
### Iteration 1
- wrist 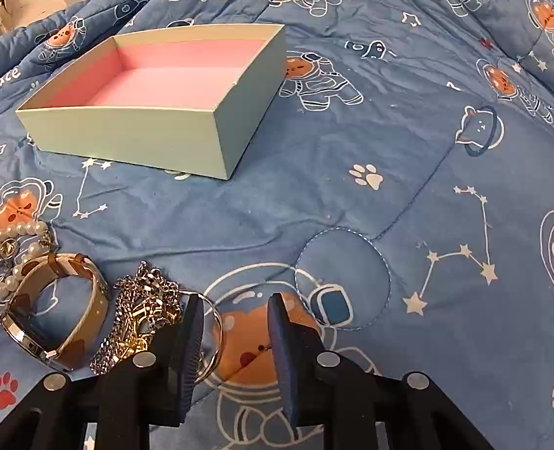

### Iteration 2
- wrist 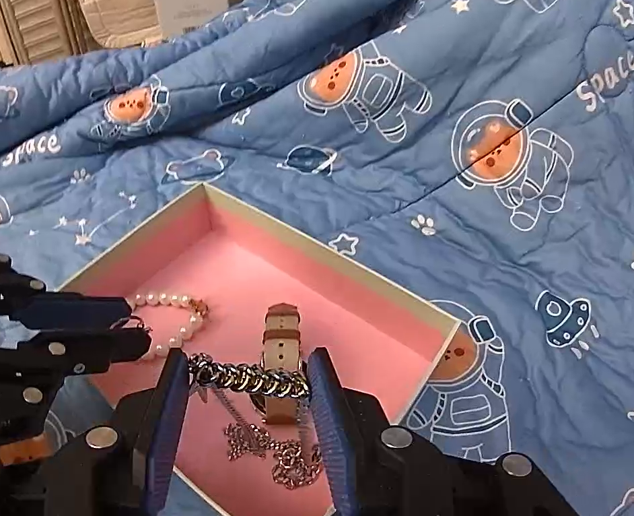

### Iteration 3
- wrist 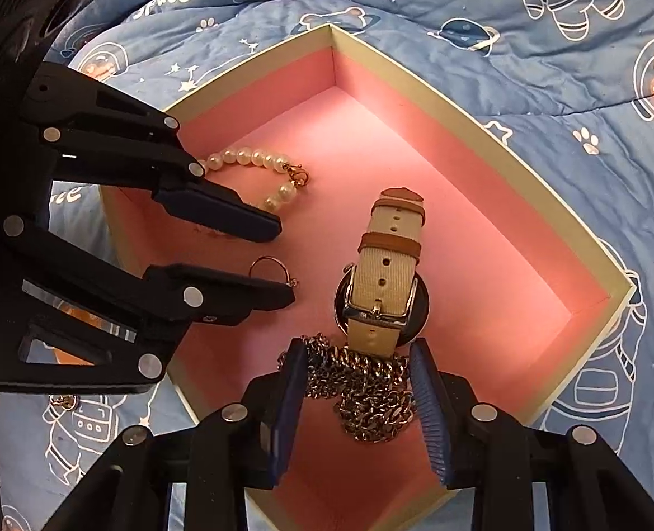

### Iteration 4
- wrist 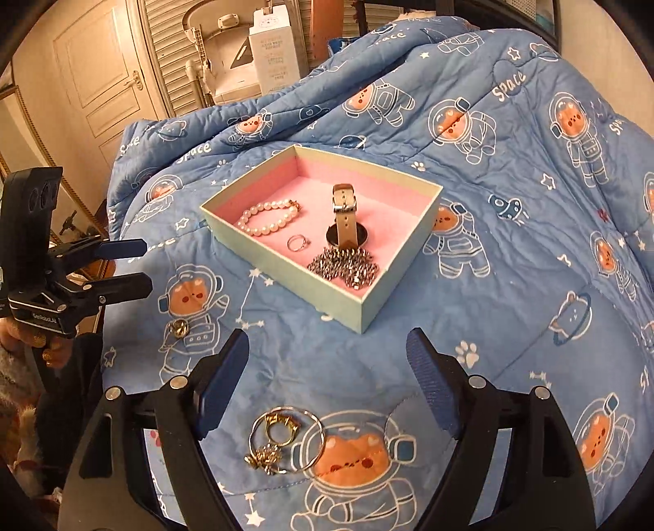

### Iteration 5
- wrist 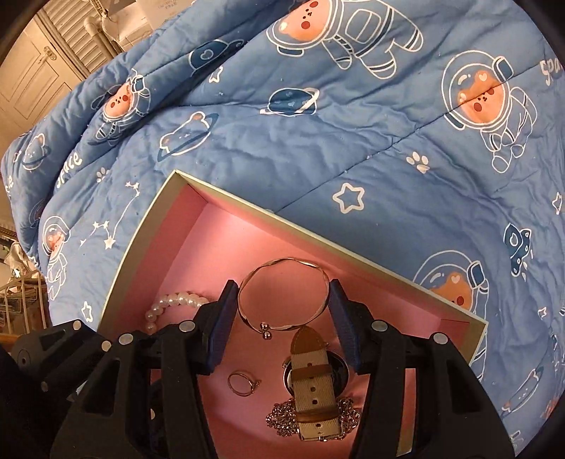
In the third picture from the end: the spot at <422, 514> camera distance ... 3.0 in
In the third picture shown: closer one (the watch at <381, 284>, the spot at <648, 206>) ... The watch at <381, 284>
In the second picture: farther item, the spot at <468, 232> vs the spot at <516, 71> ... The spot at <468, 232>
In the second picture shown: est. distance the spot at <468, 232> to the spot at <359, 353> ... 5.4 in
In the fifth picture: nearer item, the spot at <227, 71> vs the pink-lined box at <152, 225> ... The pink-lined box at <152, 225>
